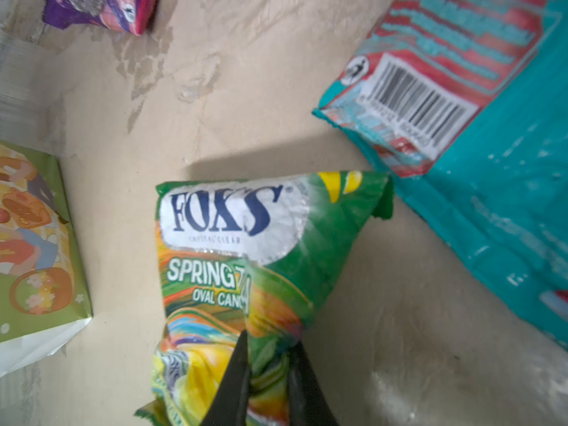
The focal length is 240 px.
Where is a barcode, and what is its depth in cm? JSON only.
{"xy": [421, 110], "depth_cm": 8.0}
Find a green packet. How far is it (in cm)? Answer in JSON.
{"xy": [254, 241], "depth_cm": 8.2}
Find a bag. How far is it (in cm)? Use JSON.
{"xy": [10, 298], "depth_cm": 20.9}
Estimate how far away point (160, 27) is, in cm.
20.0
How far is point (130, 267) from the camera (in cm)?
21.7
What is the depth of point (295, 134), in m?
0.13
